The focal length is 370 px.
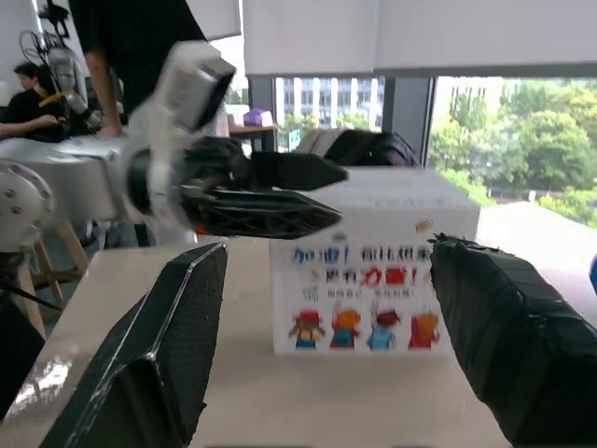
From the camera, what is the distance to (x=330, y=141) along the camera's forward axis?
98.1 cm

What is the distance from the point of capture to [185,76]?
0.200 meters

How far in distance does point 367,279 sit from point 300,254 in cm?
5.6

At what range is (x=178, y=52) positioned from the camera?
203 millimetres

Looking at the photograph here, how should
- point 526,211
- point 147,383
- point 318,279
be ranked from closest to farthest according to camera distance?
point 147,383 → point 318,279 → point 526,211

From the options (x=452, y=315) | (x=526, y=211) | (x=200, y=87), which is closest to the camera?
(x=452, y=315)

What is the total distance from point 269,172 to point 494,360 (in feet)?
0.764

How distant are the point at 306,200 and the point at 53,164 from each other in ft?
0.522

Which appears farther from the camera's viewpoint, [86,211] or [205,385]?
[86,211]

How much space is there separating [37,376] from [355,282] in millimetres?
277

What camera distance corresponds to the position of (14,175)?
0.224 m

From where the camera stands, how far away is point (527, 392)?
63 mm

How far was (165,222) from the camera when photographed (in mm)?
223

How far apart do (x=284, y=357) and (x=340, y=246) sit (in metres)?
0.108

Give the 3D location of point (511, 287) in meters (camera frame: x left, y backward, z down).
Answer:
(-0.042, -0.070, 0.012)

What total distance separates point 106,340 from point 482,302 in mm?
73

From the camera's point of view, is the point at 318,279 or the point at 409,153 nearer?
the point at 318,279

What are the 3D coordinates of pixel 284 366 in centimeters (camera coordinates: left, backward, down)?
(0.7, -29.3, 11.3)

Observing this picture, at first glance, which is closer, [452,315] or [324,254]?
[452,315]

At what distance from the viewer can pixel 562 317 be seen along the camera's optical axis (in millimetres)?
63

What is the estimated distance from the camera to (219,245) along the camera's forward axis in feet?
0.339

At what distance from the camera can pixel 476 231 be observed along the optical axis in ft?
0.864

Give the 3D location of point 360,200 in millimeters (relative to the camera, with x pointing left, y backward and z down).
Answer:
(-47, -261, -17)
